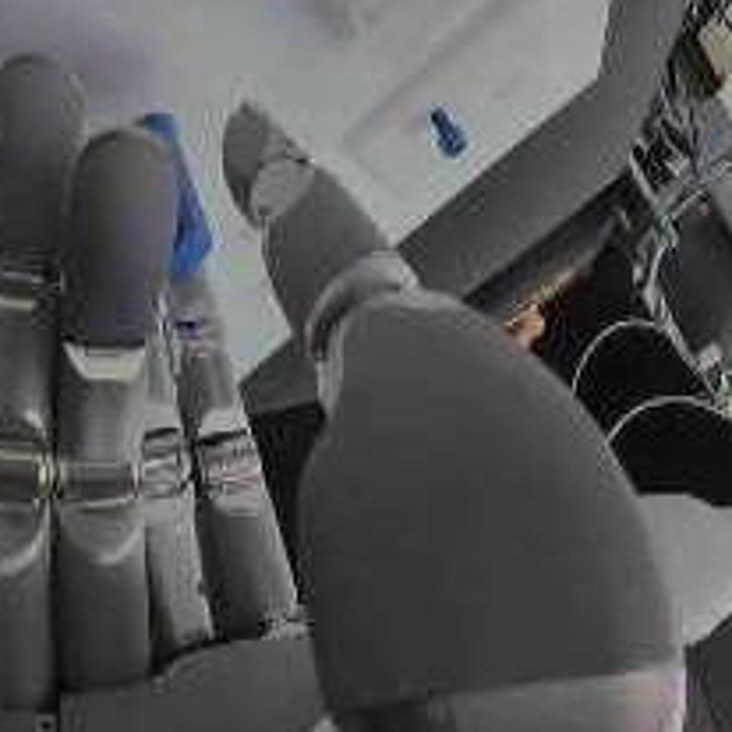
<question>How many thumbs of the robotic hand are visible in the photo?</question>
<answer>One thumb.</answer>
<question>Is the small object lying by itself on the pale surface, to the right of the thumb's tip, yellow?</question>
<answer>No, it is blue.</answer>
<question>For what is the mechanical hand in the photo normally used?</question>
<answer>Grasping and handling objects.</answer>
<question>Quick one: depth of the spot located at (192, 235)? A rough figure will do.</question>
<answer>Its depth is about 5 inches.</answer>
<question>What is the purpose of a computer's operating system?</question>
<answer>An operating system manages the computer's hardware and allows other programs to run.</answer>
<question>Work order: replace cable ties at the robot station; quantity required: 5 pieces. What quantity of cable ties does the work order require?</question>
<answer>The work order requires 5 pieces.</answer>
